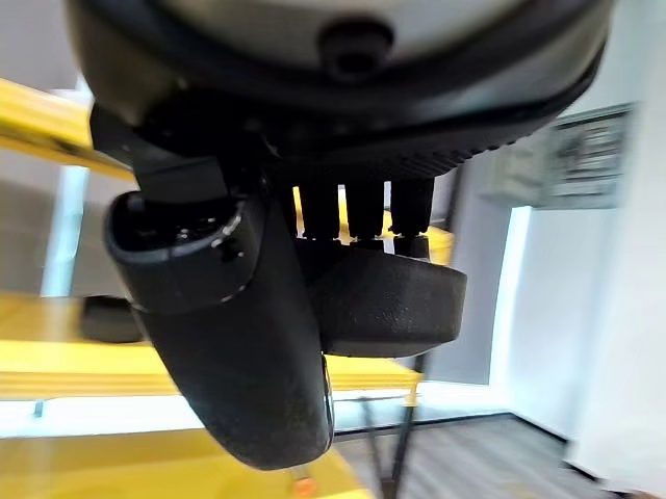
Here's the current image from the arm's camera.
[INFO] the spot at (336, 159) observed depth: 0.064 m
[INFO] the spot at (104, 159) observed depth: 0.539 m
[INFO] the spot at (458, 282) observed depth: 0.108 m
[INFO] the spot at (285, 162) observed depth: 0.065 m
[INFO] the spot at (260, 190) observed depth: 0.065 m
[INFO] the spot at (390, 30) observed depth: 0.045 m
